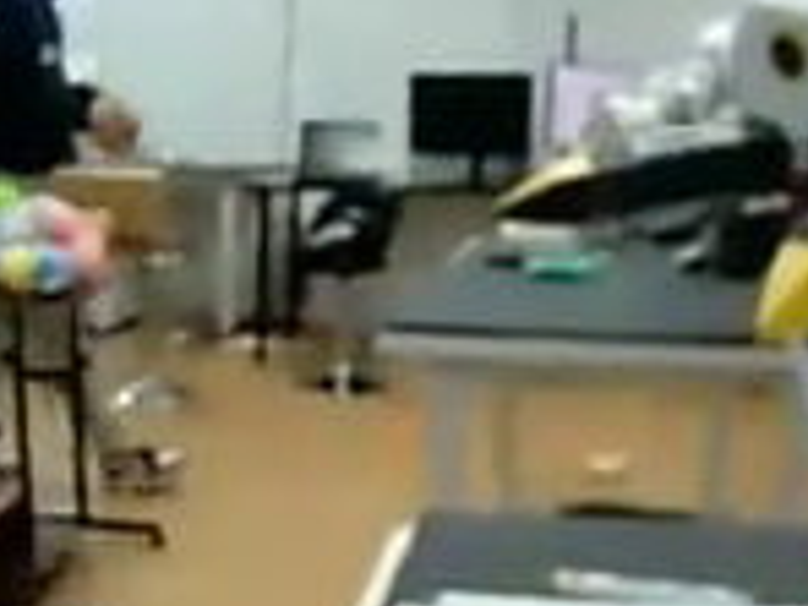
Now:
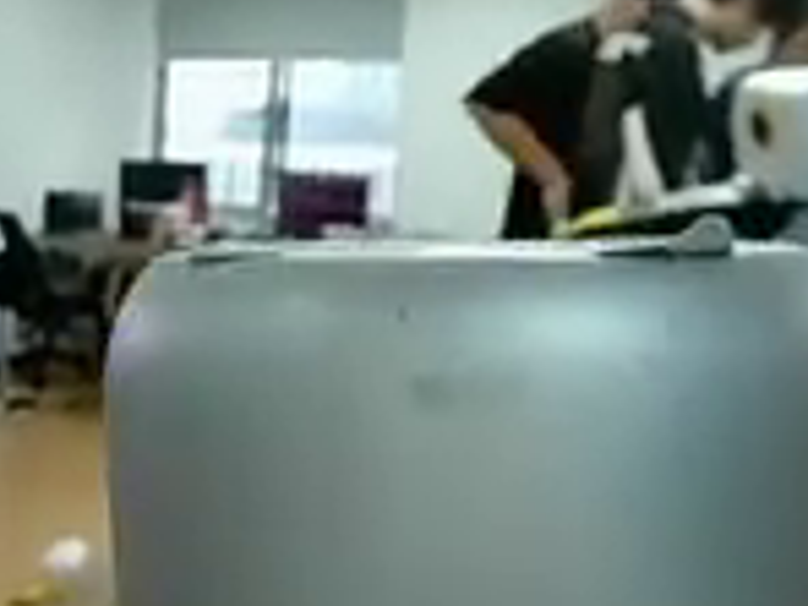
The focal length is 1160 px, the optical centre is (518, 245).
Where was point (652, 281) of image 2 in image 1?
moved
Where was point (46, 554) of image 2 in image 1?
out of view
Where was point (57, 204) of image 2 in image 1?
out of view
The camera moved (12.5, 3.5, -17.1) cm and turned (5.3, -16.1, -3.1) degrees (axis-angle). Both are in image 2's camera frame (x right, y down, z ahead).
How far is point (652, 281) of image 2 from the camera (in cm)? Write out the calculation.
In image 1: it moved, so can't triangulate
Estimated depth ≈ 7.1 cm
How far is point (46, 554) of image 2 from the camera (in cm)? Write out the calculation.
In image 1: out of view, so can't triangulate
Estimated depth ≈ 289.2 cm
